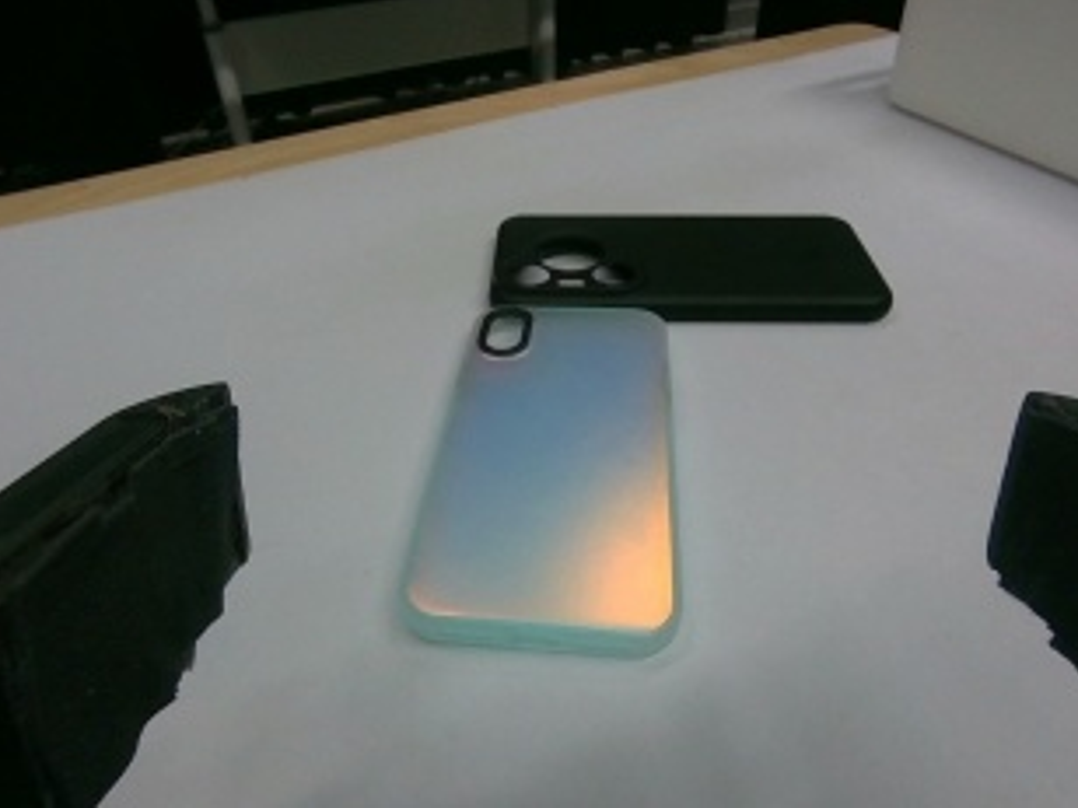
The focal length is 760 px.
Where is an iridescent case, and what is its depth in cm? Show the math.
Location: (628, 449)
Edge pixels: (428, 482), (670, 482)
Size in pixels = 670 - 428 = 242 px
Real size ≈ 7.2 cm
Distance from the camera = focal length × real size / size in pixels = 760 × 7.2 / 242 = 22.6 cm
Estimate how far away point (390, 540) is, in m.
0.224
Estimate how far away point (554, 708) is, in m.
0.184
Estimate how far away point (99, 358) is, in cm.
29.3
